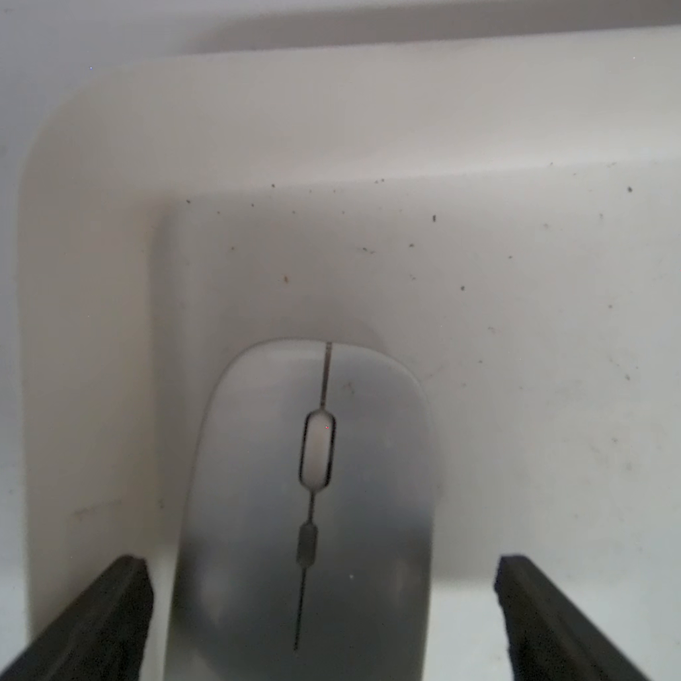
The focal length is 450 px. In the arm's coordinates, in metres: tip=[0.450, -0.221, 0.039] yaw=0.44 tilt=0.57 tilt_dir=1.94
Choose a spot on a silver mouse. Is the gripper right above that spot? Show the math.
Silver mouse: at (304, 520)
Going straight down, the gripper lands at: (326, 570)
Gap right in the picture ≈ -0.005 m
Gap up in the picture ≈ 0.010 m
Picture right, in the arm's axes = (cos(yaw), sin(yaw)) = (cos(0.44), sin(0.44)) = (0.905, 0.426)
Picture up, in the arm's axes = (-sin(yaw), cos(yaw)) = (-0.426, 0.905)
Move = gap right × picture right + gap up × picture up = -0.005 × (0.905, 0.426) + 0.010 × (-0.426, 0.905) = (-0.009, 0.007) m
Target = tip + move = (0.450, -0.221) + (-0.009, 0.007) = (0.441, -0.214) m
Length of the move = √((-0.009)² + 0.007²) = 0.011 m
Lined up (within 0.02 m)? 0.011 < 0.02, so yes
